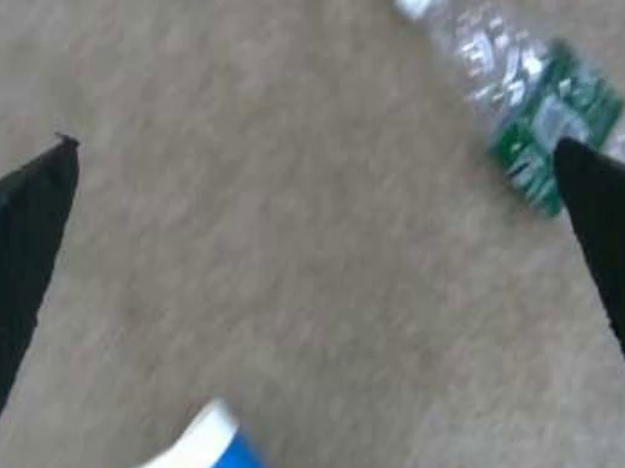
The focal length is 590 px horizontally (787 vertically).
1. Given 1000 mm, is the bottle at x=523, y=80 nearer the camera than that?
yes
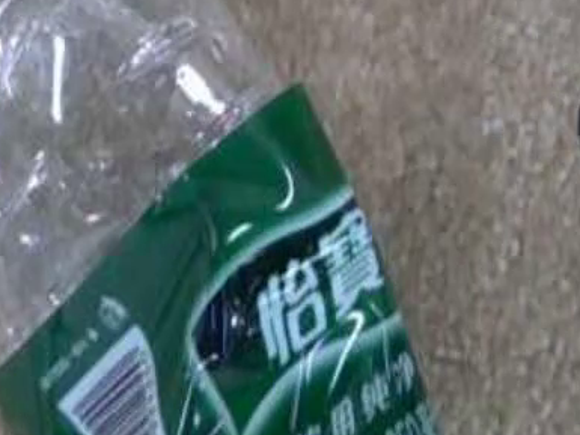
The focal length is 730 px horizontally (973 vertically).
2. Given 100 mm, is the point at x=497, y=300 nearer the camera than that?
no
